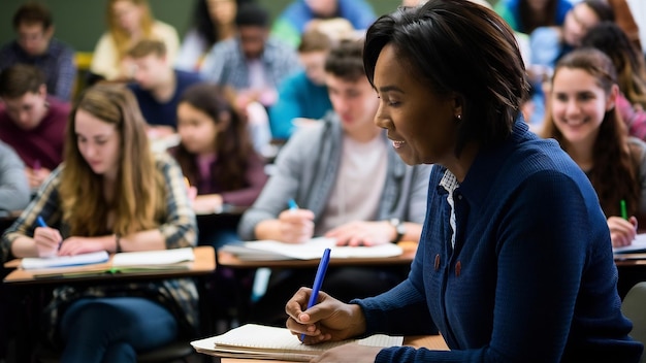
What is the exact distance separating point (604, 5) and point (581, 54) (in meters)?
2.04

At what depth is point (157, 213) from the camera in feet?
9.91

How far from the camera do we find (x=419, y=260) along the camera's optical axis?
1664 mm

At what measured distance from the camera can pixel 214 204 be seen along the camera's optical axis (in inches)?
148

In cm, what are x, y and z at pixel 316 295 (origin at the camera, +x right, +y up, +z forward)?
(-1, -21, 156)

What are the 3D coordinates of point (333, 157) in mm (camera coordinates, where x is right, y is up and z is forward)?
(42, 94, 3307)

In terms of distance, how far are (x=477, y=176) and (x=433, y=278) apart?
0.22 metres

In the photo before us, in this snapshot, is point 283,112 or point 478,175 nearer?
point 478,175

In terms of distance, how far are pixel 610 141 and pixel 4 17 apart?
262 inches

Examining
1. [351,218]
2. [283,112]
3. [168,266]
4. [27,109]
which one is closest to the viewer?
[168,266]

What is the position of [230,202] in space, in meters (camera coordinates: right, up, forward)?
(-0.43, -0.10, 3.95)

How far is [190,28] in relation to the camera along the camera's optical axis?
7.59m

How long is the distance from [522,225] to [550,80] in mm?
2017

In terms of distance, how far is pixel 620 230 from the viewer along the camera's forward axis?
8.16 ft

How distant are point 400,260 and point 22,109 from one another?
294 centimetres

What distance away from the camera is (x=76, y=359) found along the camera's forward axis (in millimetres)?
2506

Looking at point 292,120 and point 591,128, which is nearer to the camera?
point 591,128

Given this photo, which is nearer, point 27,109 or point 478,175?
point 478,175

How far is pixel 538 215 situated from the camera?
123 centimetres

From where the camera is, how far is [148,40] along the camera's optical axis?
6.04m

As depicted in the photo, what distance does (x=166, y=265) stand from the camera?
2545 mm

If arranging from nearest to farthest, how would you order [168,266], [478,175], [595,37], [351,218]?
[478,175]
[168,266]
[351,218]
[595,37]

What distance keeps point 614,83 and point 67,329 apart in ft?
6.65
